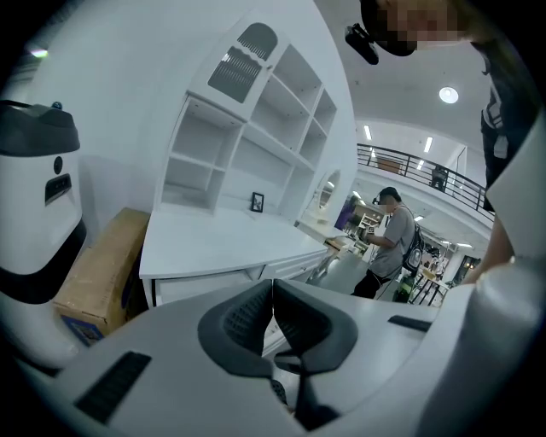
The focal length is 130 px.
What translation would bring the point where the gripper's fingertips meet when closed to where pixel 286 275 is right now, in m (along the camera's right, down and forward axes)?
(0.059, 0.247, 0.516)

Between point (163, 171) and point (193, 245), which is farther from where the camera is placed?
point (163, 171)

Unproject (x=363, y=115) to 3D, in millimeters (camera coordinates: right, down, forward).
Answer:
(3183, -3602, 3300)

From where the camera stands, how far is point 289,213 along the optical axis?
124.7cm

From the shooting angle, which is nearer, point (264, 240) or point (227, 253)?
point (227, 253)

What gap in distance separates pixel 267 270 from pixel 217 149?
76.8 cm

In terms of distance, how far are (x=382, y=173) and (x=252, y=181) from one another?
4731 millimetres

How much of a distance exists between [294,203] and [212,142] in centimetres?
85.8

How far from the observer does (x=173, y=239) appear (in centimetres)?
36.0

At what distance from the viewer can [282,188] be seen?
1258mm

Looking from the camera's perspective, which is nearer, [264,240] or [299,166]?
[264,240]

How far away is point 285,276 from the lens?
2.061ft

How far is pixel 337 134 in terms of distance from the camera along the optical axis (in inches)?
57.49

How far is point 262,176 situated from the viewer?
105.3cm

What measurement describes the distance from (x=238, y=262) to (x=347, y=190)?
265.9cm

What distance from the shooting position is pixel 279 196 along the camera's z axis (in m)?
1.277

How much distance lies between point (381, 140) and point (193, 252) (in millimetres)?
5904

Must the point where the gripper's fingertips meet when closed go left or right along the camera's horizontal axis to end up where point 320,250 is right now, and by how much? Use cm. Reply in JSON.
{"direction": "right", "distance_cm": 30.9}

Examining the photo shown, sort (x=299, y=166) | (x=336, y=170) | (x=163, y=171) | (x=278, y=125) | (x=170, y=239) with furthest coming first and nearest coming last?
(x=336, y=170), (x=299, y=166), (x=278, y=125), (x=163, y=171), (x=170, y=239)

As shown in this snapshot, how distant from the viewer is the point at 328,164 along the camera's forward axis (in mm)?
1579

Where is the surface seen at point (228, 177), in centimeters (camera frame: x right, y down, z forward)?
(-32.2, -28.6, 87.1)

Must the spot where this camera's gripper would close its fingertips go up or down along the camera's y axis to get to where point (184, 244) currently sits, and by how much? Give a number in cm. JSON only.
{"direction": "down", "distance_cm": 3.6}

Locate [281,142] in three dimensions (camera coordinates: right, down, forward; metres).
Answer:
(0.068, -0.588, 0.925)

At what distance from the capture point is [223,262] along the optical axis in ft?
1.217

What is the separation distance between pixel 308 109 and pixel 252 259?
41.98 inches

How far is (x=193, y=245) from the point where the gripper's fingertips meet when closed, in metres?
0.386

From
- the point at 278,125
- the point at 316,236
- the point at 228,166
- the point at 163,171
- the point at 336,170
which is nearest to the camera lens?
the point at 163,171
